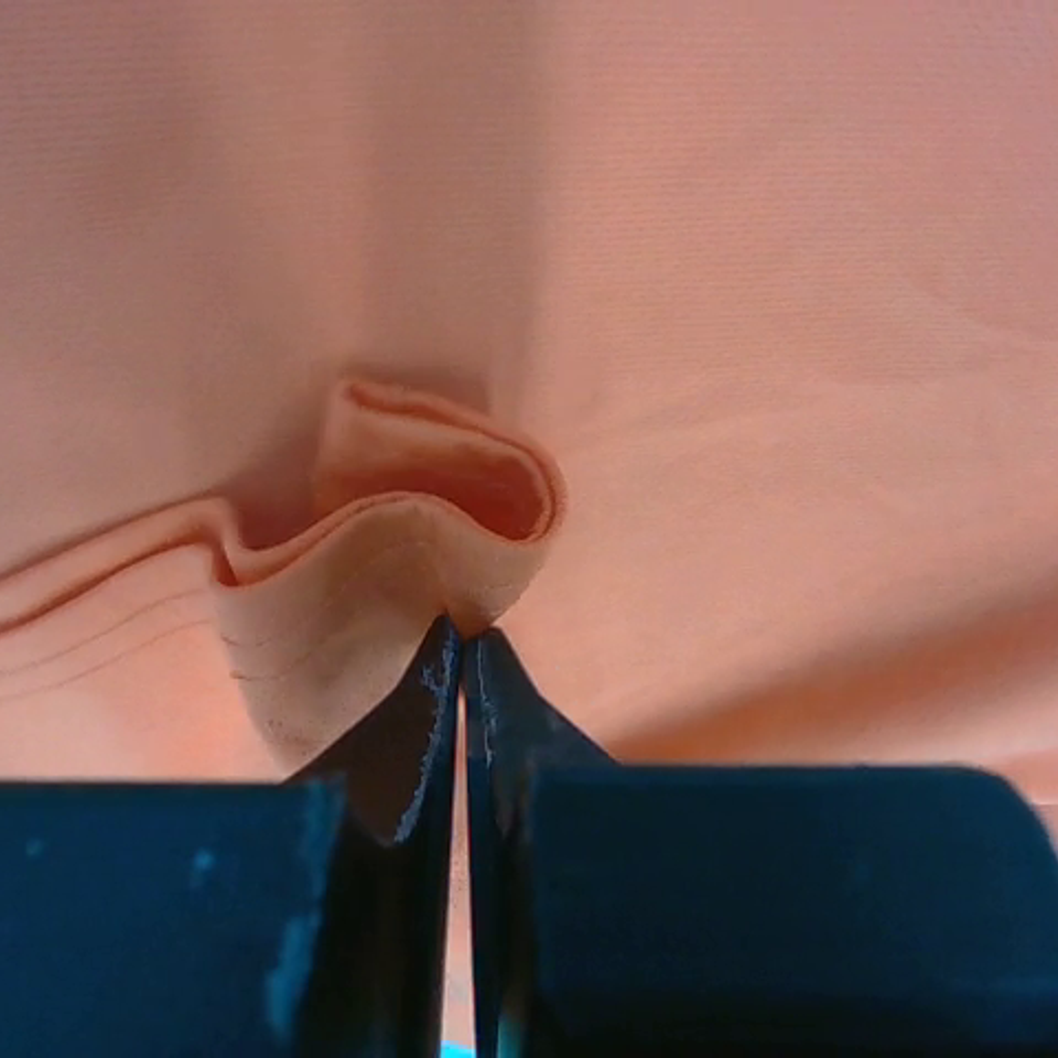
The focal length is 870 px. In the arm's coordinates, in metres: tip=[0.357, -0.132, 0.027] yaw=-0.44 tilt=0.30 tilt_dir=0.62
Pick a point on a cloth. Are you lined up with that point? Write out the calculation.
Cloth: pixel (821, 276)
Going straight down, the gripper lands at: (453, 575)
Offset right in the picture ≈ 0.059 m
Offset up in the picture ≈ 0.055 m
Picture right, in the arm's axes = (cos(yaw), sin(yaw)) = (cos(-0.44), sin(-0.44)) = (0.905, -0.426)
Picture up, in the arm's axes = (-sin(yaw), cos(yaw)) = (0.426, 0.905)
Move = offset right × picture right + offset up × picture up = 0.059 × (0.905, -0.426) + 0.055 × (0.426, 0.905) = (0.077, 0.025) m
New position = tip + move = (0.357, -0.132) + (0.077, 0.025) = (0.434, -0.107) m
Length of the move = √(0.077² + 0.025²) = 0.081 m
Lined up (within 0.02 m)? 0.081 ≥ 0.02, so no
